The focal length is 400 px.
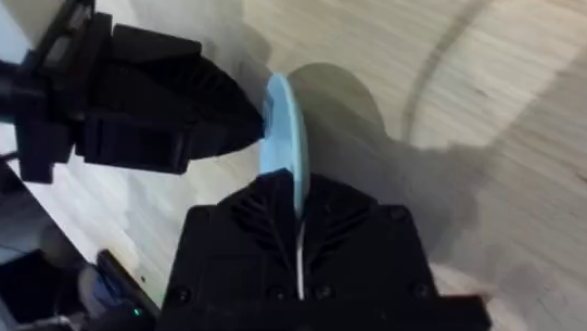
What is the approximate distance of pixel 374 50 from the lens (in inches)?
8.21

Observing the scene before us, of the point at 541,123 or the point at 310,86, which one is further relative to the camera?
the point at 310,86

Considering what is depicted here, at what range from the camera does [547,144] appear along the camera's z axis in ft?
0.571

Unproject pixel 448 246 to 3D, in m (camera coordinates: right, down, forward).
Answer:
(0.085, 0.045, 0.220)

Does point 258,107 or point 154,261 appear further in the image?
point 154,261

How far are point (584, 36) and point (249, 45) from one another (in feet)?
0.597

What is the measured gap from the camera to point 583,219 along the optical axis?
6.90 inches

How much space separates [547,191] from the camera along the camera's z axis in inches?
7.10

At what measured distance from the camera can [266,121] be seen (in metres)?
0.250

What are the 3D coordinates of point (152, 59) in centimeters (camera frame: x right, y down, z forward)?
(-8.0, -6.0, 22.3)

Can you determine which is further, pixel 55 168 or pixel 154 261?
pixel 55 168

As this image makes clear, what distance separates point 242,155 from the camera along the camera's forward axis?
30.0 centimetres

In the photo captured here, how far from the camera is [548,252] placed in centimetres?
18.9

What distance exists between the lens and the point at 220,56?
11.04 inches

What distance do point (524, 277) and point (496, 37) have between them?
0.119m

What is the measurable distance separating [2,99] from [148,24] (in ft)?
0.512

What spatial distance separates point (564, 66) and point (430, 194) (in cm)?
8.8
